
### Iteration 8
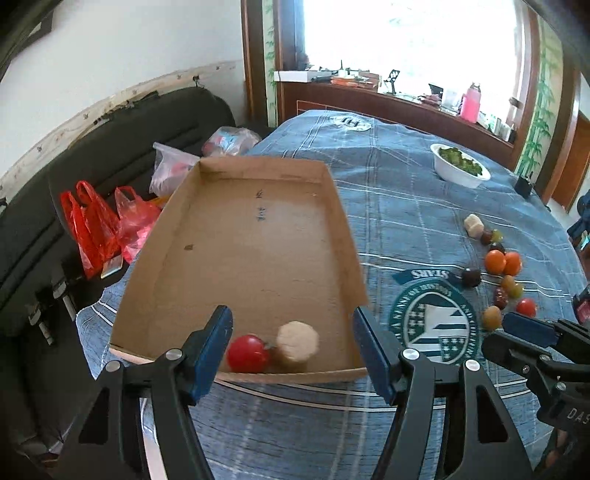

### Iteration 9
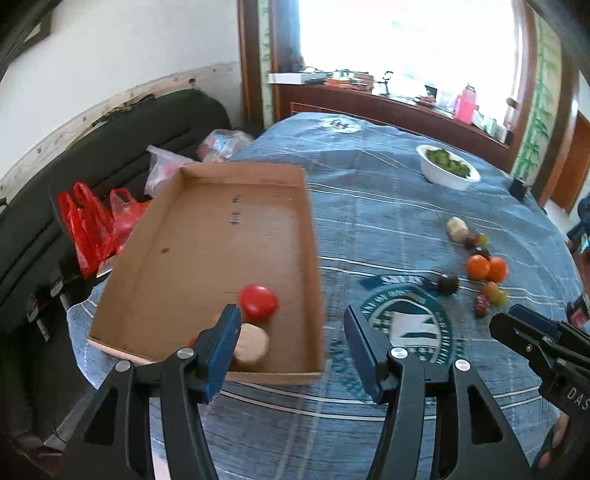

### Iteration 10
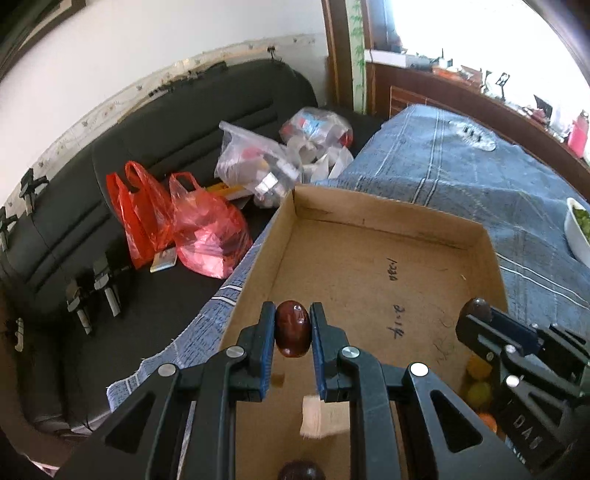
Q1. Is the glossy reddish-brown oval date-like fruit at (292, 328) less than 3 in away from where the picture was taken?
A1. no

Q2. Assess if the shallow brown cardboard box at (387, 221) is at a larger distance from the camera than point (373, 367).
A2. yes

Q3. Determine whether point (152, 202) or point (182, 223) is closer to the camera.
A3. point (182, 223)

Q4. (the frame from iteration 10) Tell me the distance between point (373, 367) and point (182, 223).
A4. 23.8 in

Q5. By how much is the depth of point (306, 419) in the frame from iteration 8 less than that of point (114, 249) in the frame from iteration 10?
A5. 19.8 in

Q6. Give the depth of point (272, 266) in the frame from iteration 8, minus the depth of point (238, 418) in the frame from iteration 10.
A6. 4.4 in

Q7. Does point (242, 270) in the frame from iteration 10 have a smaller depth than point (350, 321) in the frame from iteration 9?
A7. no

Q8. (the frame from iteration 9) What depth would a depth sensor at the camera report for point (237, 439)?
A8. 4.9 in

